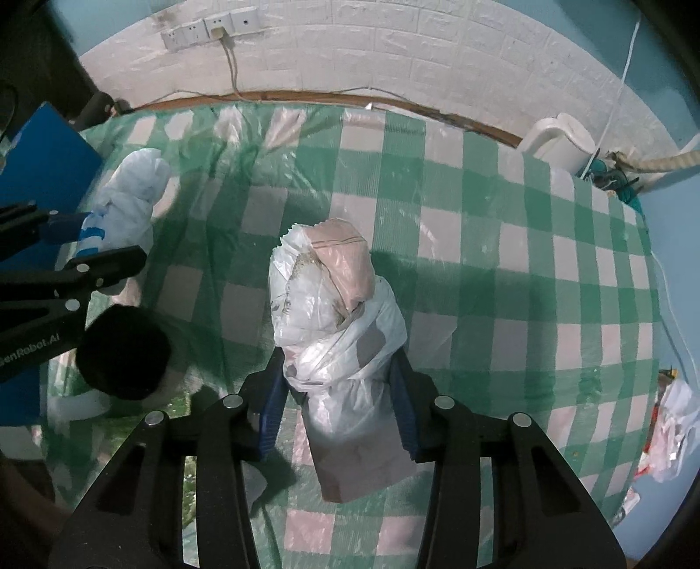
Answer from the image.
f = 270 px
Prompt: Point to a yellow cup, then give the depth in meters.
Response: not in the image

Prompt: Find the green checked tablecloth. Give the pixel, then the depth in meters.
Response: (481, 263), 0.161 meters

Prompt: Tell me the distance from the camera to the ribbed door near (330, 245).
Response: ribbed door not found

